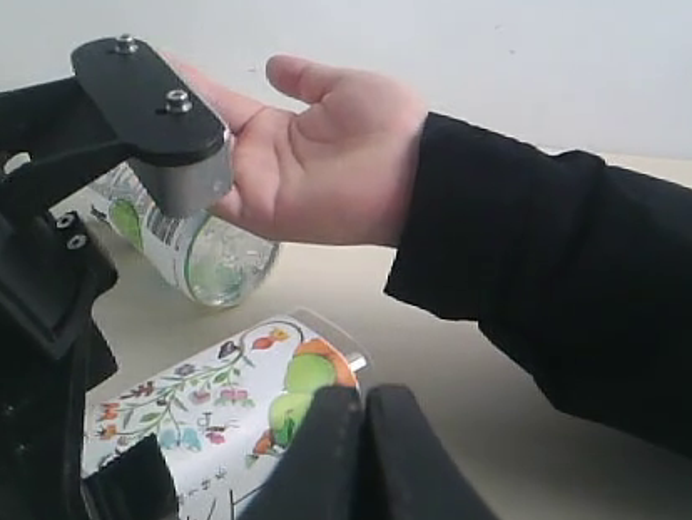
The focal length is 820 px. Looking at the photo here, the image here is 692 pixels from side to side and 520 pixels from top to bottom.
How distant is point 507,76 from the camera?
0.642 meters

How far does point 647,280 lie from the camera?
0.963ft

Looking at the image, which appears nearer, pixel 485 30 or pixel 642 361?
pixel 642 361

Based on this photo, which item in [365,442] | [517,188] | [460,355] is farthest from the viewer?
[460,355]

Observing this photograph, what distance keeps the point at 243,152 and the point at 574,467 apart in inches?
8.15

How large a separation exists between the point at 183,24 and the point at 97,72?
43.5cm

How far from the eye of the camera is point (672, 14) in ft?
1.979

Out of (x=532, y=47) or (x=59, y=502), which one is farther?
(x=532, y=47)

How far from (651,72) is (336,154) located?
412 millimetres

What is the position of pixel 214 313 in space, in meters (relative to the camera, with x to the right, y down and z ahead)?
(-0.072, 0.029, 0.459)

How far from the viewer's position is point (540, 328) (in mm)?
310

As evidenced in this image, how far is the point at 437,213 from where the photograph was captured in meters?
0.302

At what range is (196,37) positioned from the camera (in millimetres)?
645

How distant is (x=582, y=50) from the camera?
0.626 metres

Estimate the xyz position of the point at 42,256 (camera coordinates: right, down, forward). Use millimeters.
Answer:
(-77, -1, 212)

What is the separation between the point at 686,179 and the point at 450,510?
615mm

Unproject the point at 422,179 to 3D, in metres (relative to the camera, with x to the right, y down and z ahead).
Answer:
(0.028, -0.029, 0.300)

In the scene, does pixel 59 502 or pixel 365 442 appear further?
pixel 59 502

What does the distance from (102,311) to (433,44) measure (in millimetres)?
332

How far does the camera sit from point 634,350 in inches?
11.94

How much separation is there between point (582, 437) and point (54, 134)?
0.282 metres

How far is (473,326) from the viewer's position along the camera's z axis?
1.518ft

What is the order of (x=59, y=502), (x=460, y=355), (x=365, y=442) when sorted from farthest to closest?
(x=460, y=355) > (x=59, y=502) > (x=365, y=442)
